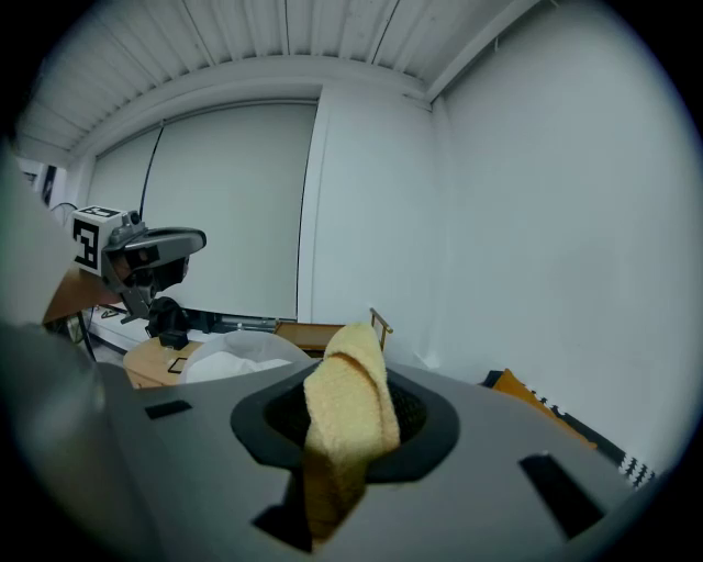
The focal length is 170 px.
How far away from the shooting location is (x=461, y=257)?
102.4 cm

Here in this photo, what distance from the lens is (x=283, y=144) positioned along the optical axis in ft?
3.732

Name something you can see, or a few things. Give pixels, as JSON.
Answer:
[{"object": "cloth", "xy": [346, 407]}]

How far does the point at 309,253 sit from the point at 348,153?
2.689ft

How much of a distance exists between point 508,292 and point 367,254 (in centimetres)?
90.3

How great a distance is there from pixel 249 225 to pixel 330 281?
0.801 meters

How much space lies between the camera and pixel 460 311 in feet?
3.290

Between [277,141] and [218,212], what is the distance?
79.7 centimetres

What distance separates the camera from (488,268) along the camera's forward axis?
0.816 m

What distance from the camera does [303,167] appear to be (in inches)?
46.98

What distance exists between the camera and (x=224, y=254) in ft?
3.789

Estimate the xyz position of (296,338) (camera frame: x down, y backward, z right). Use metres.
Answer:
(0.364, -0.922, -0.348)

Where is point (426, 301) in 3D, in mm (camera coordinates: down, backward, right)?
(195, -1290, 594)

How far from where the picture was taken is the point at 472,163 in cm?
87.0

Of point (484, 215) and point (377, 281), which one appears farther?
point (377, 281)

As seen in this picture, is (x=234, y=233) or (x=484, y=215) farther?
(x=234, y=233)

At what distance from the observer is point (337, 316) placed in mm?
1202
